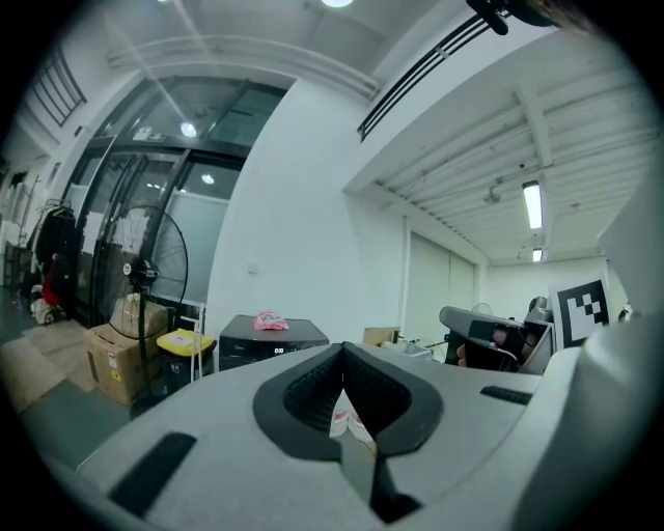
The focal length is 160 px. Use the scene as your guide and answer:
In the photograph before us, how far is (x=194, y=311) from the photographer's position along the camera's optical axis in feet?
4.437

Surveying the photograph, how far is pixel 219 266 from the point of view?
1.230 meters

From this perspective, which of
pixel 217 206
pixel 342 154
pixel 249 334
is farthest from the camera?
pixel 342 154

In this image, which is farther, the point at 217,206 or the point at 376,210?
the point at 376,210

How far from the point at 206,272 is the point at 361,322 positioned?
73.42 inches

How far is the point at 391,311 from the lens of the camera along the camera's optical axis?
6.786 ft

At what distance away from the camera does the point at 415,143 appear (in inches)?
40.74

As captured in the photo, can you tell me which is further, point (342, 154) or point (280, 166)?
point (342, 154)

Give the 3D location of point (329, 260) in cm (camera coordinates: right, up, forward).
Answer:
(-8.3, 6.3, 171.5)

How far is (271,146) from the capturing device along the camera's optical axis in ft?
4.908

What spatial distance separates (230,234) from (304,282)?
2.813 feet

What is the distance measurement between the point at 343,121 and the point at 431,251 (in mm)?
2835

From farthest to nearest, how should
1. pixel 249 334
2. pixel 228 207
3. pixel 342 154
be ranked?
1. pixel 342 154
2. pixel 228 207
3. pixel 249 334

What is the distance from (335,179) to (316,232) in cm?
76.6

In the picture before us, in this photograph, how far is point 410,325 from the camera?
2.447m

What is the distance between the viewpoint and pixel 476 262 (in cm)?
373.9

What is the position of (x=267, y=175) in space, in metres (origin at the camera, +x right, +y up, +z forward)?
(-0.752, 0.980, 1.472)

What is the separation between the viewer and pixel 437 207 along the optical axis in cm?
226.2

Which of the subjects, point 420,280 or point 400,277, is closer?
point 400,277

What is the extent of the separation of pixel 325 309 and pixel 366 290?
57.7 centimetres

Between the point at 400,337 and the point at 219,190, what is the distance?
302.3cm

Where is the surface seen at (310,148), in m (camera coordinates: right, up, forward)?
(-0.335, 1.502, 1.711)

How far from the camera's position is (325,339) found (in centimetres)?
85.6
